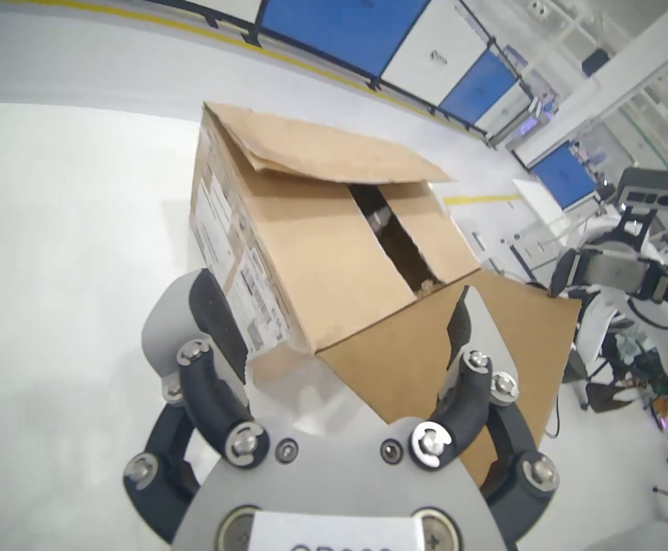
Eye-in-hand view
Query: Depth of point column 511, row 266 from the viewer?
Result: 250.9cm
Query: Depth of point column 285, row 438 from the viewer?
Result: 6.0cm
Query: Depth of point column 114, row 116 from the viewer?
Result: 33.3cm
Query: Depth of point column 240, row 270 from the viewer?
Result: 22.5cm
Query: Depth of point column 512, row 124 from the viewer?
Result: 452.0cm
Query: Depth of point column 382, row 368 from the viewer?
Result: 18.0cm
